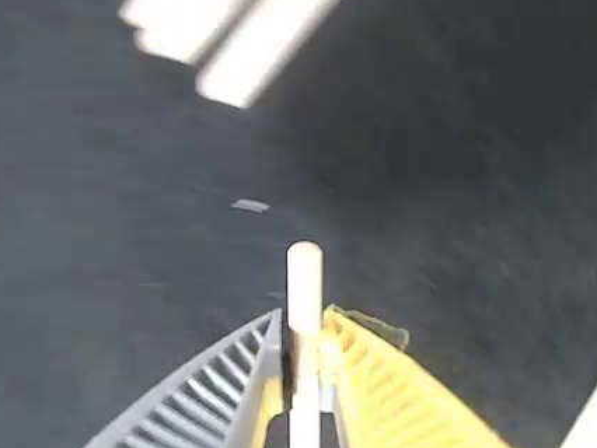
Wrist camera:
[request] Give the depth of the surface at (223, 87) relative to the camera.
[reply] 0.154 metres
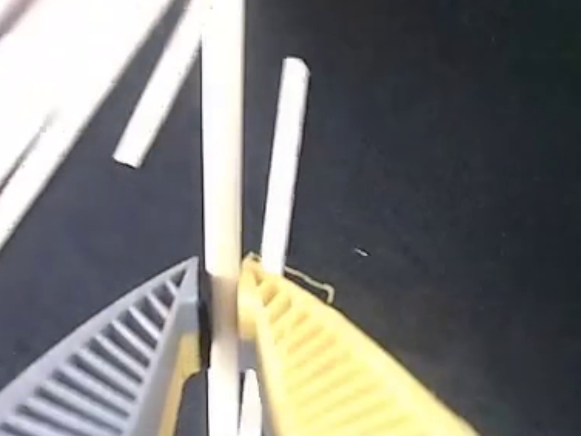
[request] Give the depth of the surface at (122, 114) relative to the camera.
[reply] 0.215 metres
